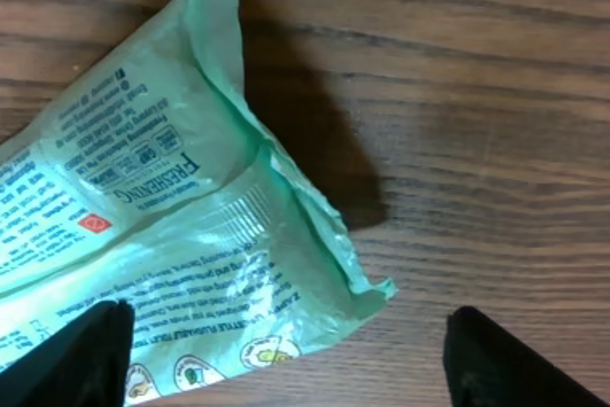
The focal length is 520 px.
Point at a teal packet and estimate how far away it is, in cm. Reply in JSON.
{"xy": [144, 203], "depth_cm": 11.0}
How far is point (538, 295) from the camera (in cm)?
13.9
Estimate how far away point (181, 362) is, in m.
0.13
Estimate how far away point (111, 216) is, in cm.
11.2
